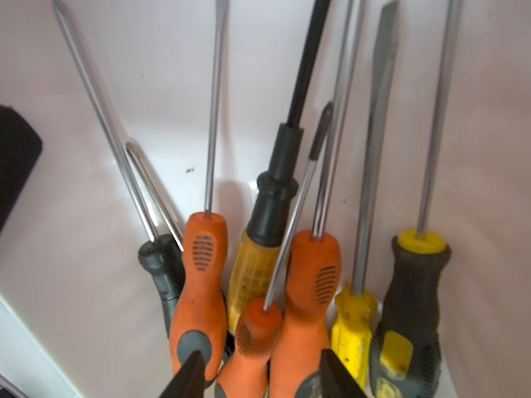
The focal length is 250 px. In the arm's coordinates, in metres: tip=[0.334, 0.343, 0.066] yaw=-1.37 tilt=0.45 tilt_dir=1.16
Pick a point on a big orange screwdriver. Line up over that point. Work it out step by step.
Big orange screwdriver: pixel (240, 386)
Going straight down, the gripper lands at: (286, 332)
Offset right in the image ≈ -0.020 m
Offset up in the image ≈ -0.029 m
Image right, in the arm's axes = (cos(yaw), sin(yaw)) = (cos(-1.37), sin(-1.37)) = (0.199, -0.980)
Image up, in the arm's axes = (-sin(yaw), cos(yaw)) = (0.980, 0.199)
Move = offset right × image right + offset up × image up = -0.020 × (0.199, -0.980) + (-0.029) × (0.980, 0.199) = (-0.032, 0.014) m
New position = tip + move = (0.334, 0.343) + (-0.032, 0.014) = (0.302, 0.357) m
Length of the move = √((-0.032)² + 0.014²) = 0.035 m
Lined up to begin with (within 0.02 m)? 0.035 ≥ 0.02, so no
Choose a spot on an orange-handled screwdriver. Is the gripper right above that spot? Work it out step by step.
Orange-handled screwdriver: pixel (324, 269)
Going straight down, the gripper lands at: (286, 332)
Offset right in the image ≈ 0.015 m
Offset up in the image ≈ 0.030 m
Image right, in the arm's axes = (cos(yaw), sin(yaw)) = (cos(-1.37), sin(-1.37)) = (0.199, -0.980)
Image up, in the arm's axes = (-sin(yaw), cos(yaw)) = (0.980, 0.199)
Move = offset right × image right + offset up × image up = 0.015 × (0.199, -0.980) + 0.030 × (0.980, 0.199) = (0.032, -0.009) m
New position = tip + move = (0.334, 0.343) + (0.032, -0.009) = (0.366, 0.334) m
Length of the move = √(0.032² + (-0.009)²) = 0.033 m
Lined up (within 0.02 m)? 0.033 ≥ 0.02, so no
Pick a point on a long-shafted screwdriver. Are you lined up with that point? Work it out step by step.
Long-shafted screwdriver: pixel (406, 355)
Going straight down, the gripper lands at: (286, 332)
Offset right in the image ≈ 0.049 m
Offset up in the image ≈ -0.001 m
Image right, in the arm's axes = (cos(yaw), sin(yaw)) = (cos(-1.37), sin(-1.37)) = (0.199, -0.980)
Image up, in the arm's axes = (-sin(yaw), cos(yaw)) = (0.980, 0.199)
Move = offset right × image right + offset up × image up = 0.049 × (0.199, -0.980) + (-0.001) × (0.980, 0.199) = (0.009, -0.048) m
New position = tip + move = (0.334, 0.343) + (0.009, -0.048) = (0.343, 0.295) m
Length of the move = √(0.009² + (-0.048)²) = 0.049 m
Lined up (within 0.02 m)? 0.049 ≥ 0.02, so no
